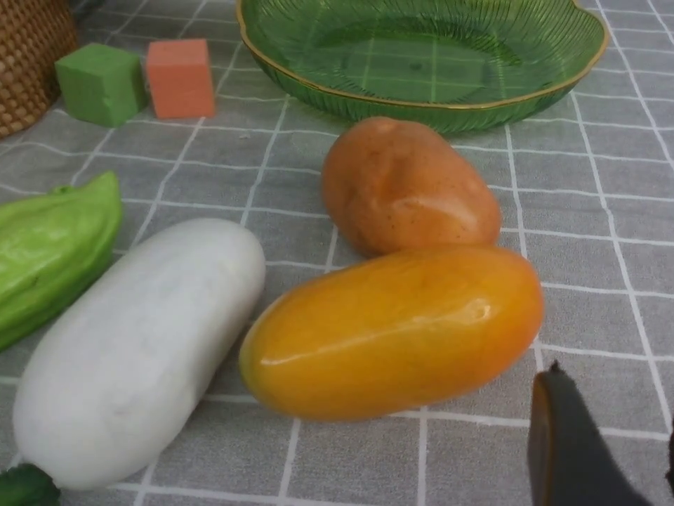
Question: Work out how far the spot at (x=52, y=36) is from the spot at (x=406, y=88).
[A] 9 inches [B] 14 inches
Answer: A

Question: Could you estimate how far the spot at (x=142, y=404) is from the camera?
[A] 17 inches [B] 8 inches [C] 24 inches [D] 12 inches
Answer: B

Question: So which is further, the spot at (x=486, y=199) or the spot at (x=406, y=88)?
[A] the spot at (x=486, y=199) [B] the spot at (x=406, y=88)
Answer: B

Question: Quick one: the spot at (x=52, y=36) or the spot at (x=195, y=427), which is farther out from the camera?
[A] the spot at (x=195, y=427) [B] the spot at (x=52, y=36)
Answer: B

